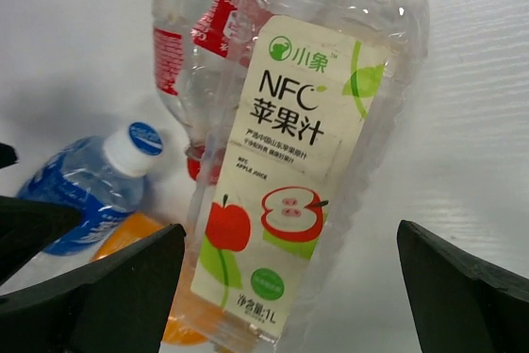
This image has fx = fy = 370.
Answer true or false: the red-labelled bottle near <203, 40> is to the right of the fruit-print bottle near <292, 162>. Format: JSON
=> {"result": "false"}
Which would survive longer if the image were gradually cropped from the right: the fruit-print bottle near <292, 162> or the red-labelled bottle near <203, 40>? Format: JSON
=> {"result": "the red-labelled bottle"}
